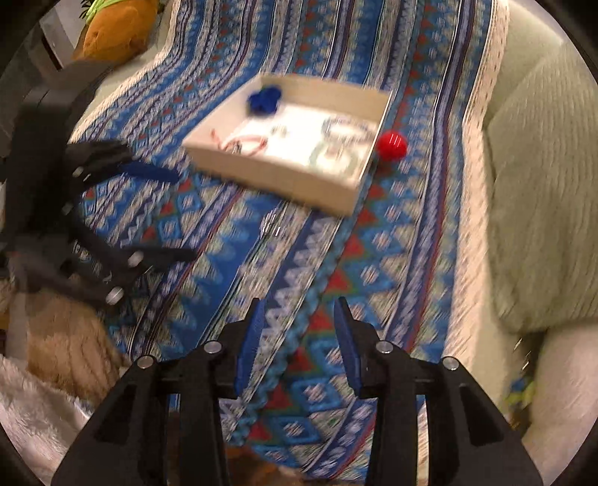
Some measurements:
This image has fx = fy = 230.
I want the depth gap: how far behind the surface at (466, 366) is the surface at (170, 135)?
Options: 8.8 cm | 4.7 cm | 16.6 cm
16.6 cm
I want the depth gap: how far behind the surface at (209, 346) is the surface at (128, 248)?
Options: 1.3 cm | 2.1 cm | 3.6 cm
3.6 cm
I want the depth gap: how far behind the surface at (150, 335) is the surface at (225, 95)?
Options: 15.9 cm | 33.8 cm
15.9 cm
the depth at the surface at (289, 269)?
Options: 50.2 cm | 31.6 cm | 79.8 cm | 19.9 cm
19.9 cm
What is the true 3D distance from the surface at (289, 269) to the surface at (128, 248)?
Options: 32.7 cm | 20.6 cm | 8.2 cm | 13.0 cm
13.0 cm
